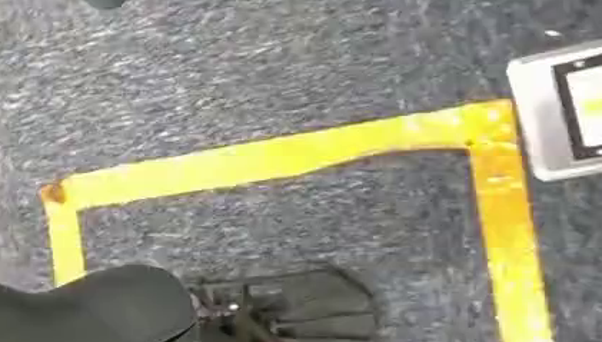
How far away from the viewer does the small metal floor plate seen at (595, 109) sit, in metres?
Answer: approx. 0.627 m
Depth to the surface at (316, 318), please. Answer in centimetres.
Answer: approx. 69.3 cm
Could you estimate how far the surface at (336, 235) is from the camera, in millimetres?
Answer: approx. 690 mm
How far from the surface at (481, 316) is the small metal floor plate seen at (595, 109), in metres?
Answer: approx. 0.229 m
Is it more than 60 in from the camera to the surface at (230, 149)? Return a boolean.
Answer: false
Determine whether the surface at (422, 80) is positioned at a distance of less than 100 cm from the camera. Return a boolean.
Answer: true
